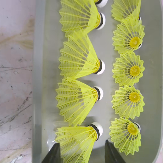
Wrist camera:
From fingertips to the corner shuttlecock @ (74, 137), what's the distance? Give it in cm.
About 5.1 centimetres

